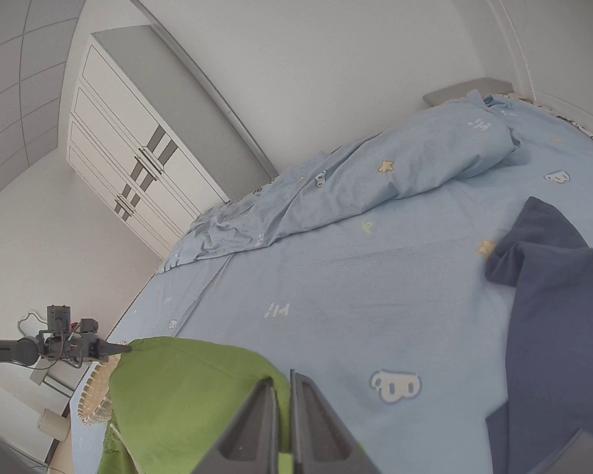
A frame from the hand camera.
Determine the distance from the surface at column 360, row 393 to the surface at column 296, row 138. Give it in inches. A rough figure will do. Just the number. 61
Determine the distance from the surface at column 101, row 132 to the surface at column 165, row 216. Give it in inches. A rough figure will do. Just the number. 35
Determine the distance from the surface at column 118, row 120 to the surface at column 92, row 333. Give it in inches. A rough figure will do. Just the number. 59
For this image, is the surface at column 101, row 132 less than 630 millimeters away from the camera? no
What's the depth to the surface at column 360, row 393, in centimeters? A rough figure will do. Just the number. 18
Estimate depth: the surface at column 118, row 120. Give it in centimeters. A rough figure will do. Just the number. 110
